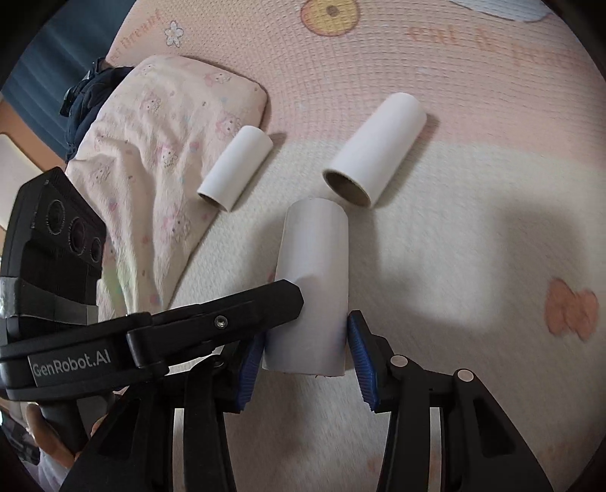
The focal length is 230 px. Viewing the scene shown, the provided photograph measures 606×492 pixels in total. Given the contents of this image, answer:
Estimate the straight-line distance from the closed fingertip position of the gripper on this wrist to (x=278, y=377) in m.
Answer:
0.043

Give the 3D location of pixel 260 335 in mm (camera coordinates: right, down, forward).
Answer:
(-19, 37, 102)

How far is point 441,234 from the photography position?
136mm

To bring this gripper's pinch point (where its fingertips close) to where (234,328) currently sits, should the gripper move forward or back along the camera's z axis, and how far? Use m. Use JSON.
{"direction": "back", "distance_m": 0.053}

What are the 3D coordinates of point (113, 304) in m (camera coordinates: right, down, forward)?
(-0.239, 0.062, 0.222)

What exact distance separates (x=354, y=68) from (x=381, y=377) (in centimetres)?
27.4

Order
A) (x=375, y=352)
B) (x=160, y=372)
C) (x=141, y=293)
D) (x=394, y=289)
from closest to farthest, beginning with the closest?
1. (x=160, y=372)
2. (x=375, y=352)
3. (x=394, y=289)
4. (x=141, y=293)

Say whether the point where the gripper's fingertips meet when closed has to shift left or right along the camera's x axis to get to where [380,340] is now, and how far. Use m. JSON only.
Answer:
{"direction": "right", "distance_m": 0.033}

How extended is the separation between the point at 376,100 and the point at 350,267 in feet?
0.596

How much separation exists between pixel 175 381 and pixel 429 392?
90 millimetres

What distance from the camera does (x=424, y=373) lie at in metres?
0.066

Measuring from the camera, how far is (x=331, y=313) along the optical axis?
0.113 metres

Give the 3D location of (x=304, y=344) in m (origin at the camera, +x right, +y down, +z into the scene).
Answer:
(0.002, 0.042, 0.104)

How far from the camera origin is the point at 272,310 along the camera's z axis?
91 millimetres

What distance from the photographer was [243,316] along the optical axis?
0.261 ft

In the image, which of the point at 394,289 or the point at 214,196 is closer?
the point at 394,289

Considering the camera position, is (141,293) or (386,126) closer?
(386,126)

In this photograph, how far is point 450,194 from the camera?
0.469 feet

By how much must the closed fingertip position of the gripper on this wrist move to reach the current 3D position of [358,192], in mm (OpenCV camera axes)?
(44, -86, 48)

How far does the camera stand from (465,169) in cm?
14.4

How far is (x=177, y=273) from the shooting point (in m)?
0.243

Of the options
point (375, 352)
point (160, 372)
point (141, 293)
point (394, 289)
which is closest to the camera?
point (160, 372)

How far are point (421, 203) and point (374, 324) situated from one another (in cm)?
9.4

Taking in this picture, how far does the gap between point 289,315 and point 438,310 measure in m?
0.088

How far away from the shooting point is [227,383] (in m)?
0.069

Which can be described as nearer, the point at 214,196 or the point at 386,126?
the point at 386,126

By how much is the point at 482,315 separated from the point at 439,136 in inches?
6.29
